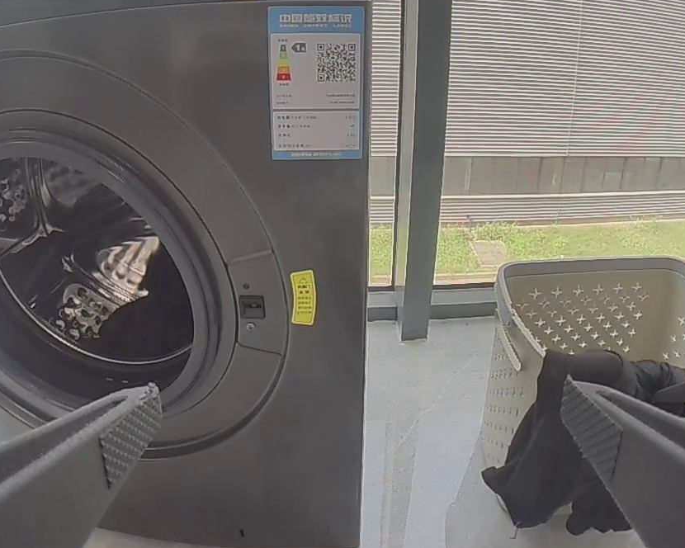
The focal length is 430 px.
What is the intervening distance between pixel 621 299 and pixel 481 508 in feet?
1.410

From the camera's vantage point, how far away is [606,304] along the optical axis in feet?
2.308

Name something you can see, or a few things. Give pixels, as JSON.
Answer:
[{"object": "drum", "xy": [74, 278]}]

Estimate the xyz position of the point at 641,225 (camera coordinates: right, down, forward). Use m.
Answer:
(0.868, -0.104, 1.095)

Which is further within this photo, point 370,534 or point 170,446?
point 370,534

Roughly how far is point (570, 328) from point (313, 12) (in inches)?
27.50

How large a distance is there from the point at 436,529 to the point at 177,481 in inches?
15.85

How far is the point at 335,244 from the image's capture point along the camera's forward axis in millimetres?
346

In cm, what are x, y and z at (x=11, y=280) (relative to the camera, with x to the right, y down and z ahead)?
(-41.4, 2.7, 46.9)

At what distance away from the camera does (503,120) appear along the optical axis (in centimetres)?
92.7

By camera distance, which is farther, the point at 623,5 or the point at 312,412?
the point at 623,5

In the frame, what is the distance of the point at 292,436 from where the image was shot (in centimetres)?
46.6

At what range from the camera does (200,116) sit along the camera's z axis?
291 millimetres

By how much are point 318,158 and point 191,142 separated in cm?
9.8

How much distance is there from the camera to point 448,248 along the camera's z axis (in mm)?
1109

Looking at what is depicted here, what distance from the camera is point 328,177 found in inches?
12.46

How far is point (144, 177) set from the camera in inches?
12.75

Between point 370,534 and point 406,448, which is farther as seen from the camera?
point 406,448
